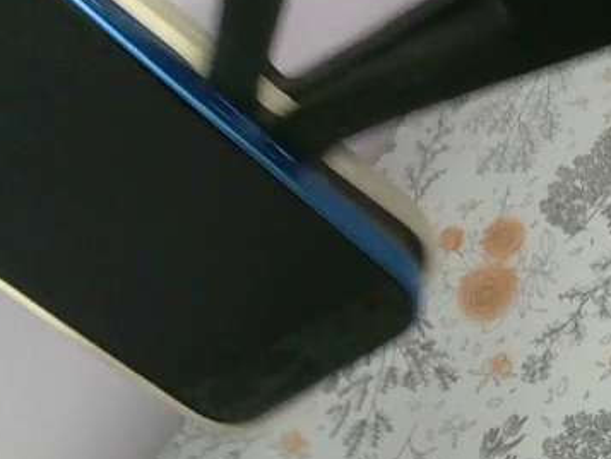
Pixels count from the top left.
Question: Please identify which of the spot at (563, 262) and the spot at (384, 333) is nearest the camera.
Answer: spot at (384, 333)

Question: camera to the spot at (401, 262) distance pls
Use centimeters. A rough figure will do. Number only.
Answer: 14

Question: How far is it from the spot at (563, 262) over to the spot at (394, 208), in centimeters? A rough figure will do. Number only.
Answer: 34

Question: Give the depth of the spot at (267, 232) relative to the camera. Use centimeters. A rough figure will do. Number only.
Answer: 14

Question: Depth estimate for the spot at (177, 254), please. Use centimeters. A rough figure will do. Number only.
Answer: 15

